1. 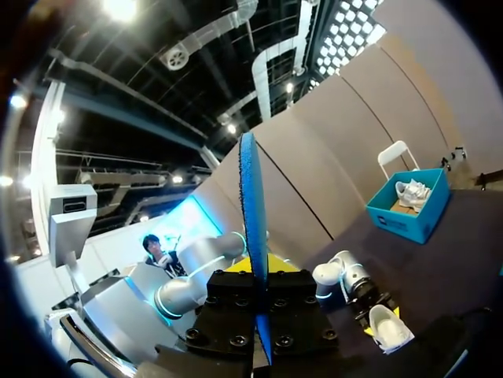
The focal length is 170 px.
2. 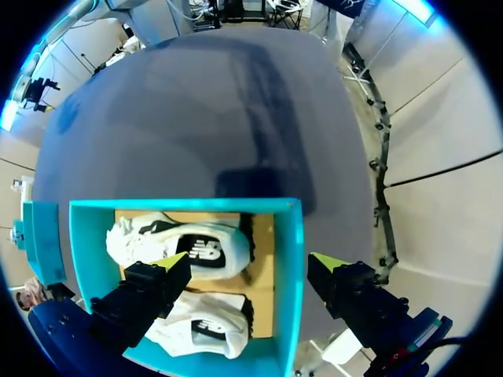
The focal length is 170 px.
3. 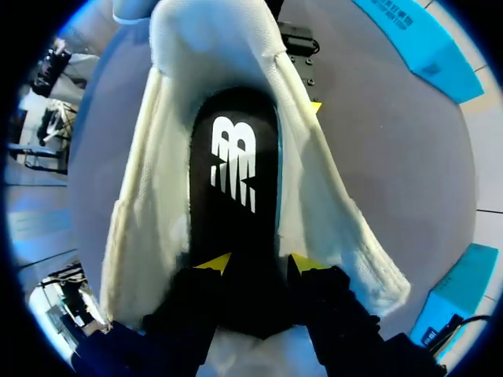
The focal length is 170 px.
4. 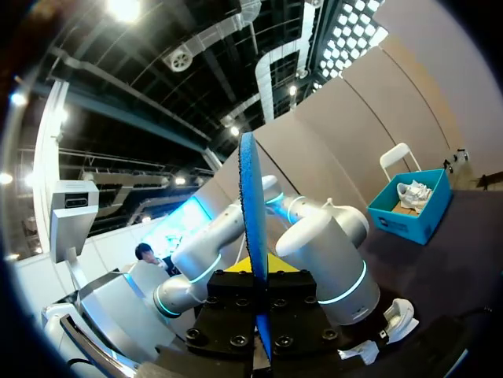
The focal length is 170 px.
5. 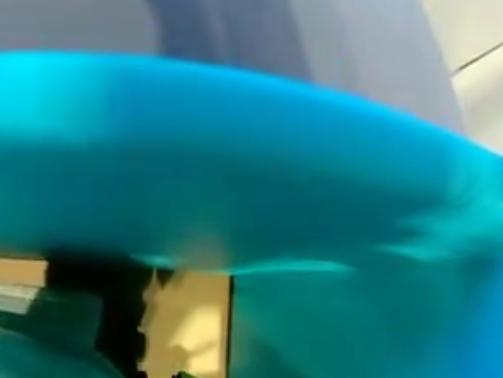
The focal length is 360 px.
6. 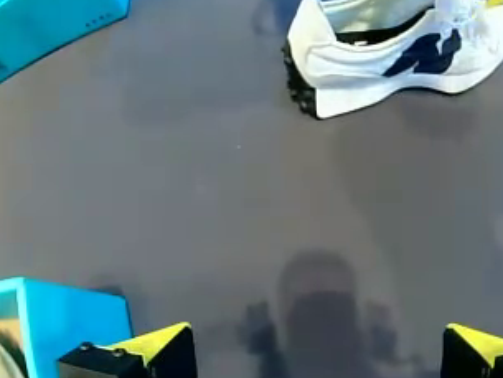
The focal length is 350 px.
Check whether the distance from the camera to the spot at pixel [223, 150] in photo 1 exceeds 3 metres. Yes
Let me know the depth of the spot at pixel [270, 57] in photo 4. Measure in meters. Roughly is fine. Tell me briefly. 3.6 metres from the camera.
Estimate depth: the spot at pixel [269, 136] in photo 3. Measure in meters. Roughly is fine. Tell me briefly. Somewhere near 0.1 metres.
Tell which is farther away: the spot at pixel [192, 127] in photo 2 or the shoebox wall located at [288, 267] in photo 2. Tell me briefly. My answer is the spot at pixel [192, 127] in photo 2.
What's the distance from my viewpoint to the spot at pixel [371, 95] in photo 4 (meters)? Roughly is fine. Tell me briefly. About 1.4 metres.
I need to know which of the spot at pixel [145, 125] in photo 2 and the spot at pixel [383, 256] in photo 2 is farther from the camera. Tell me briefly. The more distant is the spot at pixel [383, 256] in photo 2.
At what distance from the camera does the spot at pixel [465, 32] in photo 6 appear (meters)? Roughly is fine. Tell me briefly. The camera is 0.3 metres from the spot at pixel [465, 32] in photo 6.
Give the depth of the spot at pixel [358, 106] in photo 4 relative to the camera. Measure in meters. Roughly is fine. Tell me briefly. Around 1.6 metres.
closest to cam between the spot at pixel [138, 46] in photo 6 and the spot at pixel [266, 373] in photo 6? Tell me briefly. It looks like the spot at pixel [266, 373] in photo 6 is nearer.
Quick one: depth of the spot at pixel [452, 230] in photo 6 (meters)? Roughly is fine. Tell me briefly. It's about 0.3 metres away.
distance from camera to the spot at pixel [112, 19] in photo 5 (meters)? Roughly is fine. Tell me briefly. About 0.2 metres from the camera.
